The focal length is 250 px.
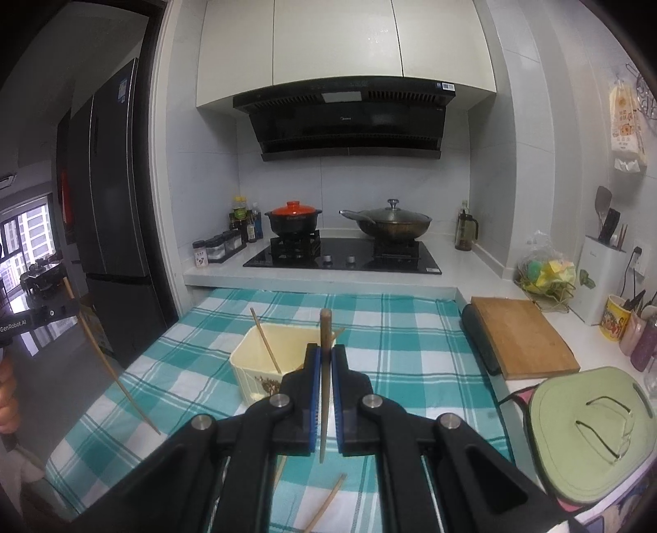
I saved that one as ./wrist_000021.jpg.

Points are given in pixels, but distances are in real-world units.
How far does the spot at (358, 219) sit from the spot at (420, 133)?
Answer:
~22.5 inches
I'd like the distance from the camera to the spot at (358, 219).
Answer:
~31.4 inches
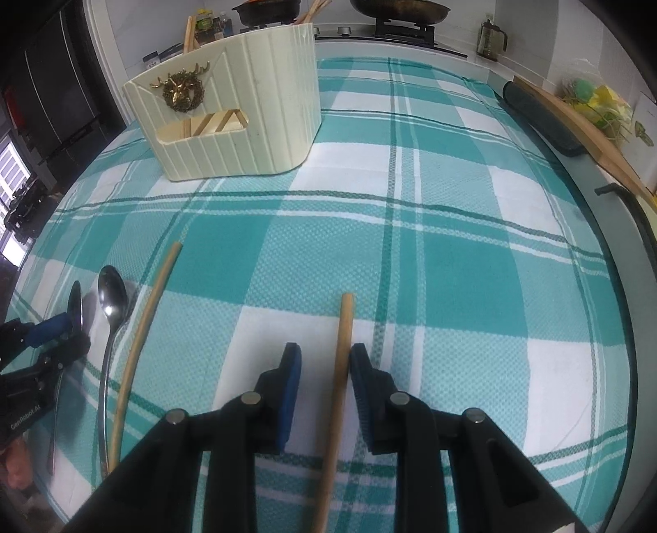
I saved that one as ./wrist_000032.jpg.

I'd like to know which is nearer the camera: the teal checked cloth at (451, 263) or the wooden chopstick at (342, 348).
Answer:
the wooden chopstick
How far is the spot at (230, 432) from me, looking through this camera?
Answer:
~2.4 inches
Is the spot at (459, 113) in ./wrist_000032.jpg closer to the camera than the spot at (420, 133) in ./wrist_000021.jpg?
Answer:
yes
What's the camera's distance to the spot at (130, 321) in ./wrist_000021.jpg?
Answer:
~42.6 inches
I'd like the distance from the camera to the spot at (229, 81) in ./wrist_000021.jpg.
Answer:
~29.7 inches
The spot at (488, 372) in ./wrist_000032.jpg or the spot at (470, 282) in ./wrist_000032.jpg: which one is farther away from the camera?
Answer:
the spot at (470, 282) in ./wrist_000032.jpg
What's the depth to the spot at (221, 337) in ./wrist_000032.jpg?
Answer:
~5.3 inches
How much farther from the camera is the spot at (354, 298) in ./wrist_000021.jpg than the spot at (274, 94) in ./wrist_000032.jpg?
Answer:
26.3 inches
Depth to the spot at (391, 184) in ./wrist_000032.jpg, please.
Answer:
~7.3 inches
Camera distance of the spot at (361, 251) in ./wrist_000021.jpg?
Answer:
~42.5 inches
